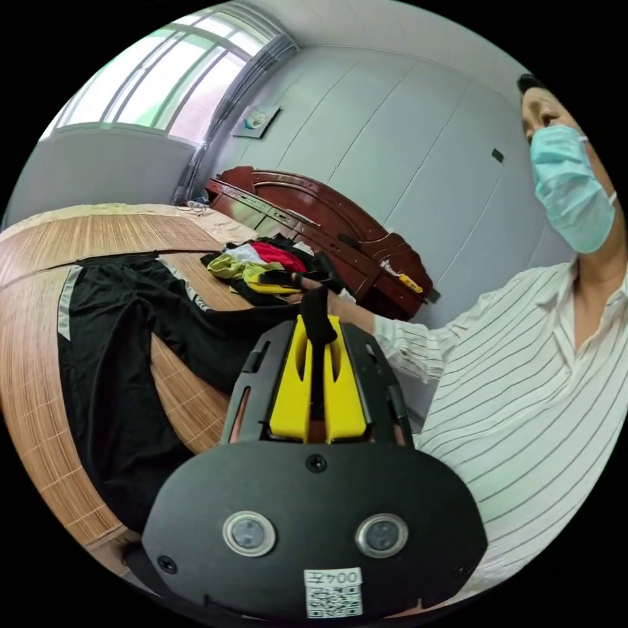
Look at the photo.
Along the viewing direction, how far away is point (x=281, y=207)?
145.7cm.
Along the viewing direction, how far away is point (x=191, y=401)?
30.6cm.
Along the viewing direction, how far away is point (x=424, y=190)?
113.4cm.
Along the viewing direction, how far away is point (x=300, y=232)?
133.8cm.
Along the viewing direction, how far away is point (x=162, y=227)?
81.0cm.
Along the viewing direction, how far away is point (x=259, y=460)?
4.5cm.
